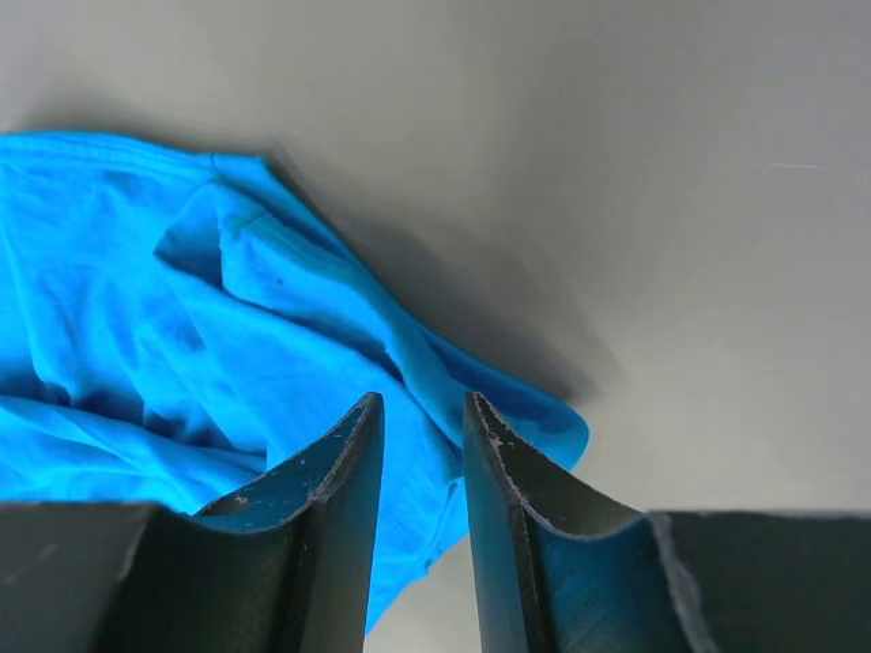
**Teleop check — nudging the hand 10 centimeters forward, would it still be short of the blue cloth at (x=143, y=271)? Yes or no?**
no

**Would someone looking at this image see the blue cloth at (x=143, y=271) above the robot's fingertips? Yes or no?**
yes

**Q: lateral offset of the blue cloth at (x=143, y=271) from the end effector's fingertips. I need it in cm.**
11.7 centimeters to the left

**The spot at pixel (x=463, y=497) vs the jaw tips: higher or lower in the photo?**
lower

